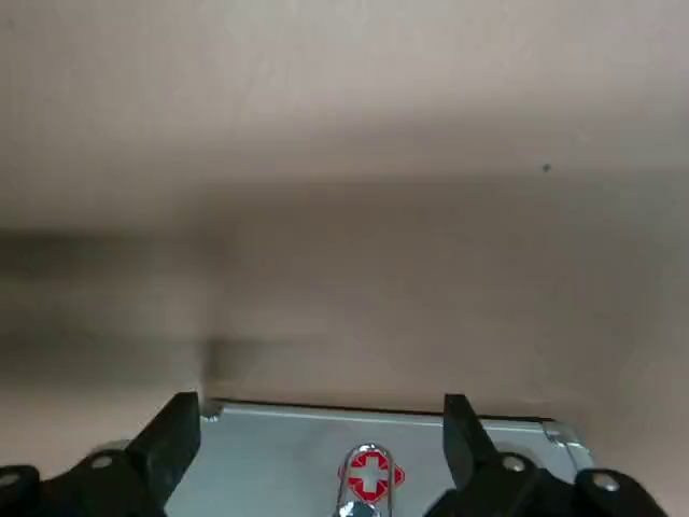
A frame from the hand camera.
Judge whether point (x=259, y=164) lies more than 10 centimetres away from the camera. Yes.
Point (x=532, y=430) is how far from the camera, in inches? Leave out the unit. 9.9
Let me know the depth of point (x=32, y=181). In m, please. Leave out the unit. 0.246
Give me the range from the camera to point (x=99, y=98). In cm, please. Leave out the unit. 22.2
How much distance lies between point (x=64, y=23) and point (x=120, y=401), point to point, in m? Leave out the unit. 0.246
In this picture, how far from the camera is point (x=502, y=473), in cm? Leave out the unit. 9.2
